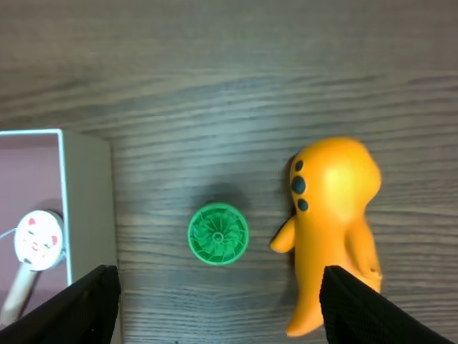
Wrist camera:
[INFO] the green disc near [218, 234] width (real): 50mm
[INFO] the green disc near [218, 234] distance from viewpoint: 256mm
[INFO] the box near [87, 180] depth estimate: 226mm
